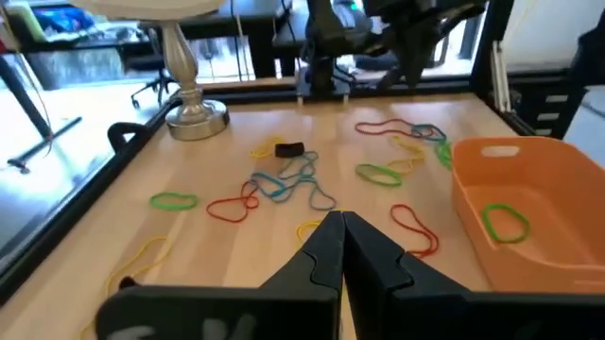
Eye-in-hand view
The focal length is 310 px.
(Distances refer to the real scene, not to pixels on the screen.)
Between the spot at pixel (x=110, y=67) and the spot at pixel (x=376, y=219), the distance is 386.4 cm.
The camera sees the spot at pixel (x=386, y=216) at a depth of 40.6 cm.
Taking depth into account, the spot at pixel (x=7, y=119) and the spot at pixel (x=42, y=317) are 393.1 cm apart.
